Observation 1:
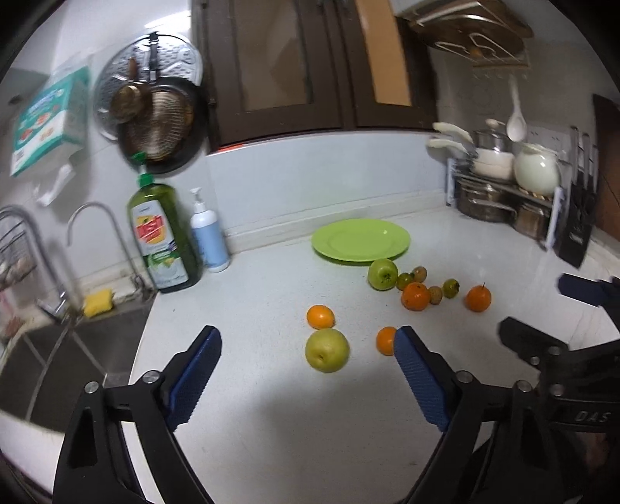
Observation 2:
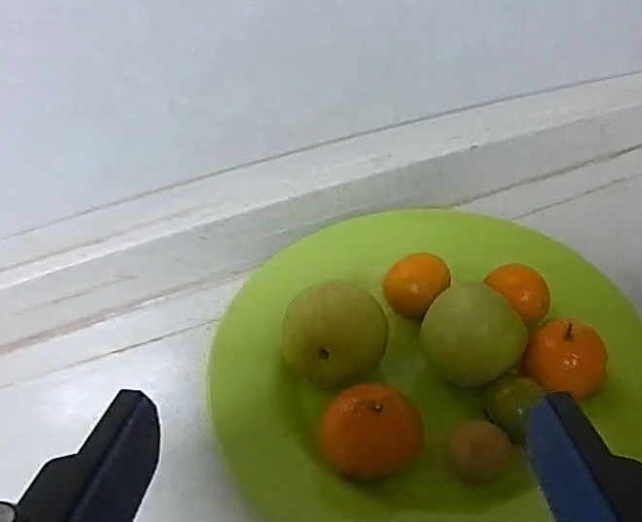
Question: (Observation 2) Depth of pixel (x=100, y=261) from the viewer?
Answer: 31.8 centimeters

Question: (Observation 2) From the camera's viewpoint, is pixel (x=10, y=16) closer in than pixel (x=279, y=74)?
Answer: yes

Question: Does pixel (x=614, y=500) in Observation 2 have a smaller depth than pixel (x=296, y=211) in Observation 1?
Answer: yes

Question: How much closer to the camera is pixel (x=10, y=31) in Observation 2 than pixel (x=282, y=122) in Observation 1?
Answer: 30.8 centimeters

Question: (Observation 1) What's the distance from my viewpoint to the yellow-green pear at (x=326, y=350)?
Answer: 23.9 centimeters

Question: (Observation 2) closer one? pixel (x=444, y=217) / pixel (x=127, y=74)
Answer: pixel (x=127, y=74)

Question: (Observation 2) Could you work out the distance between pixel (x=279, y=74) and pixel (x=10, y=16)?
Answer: 14.3 centimeters

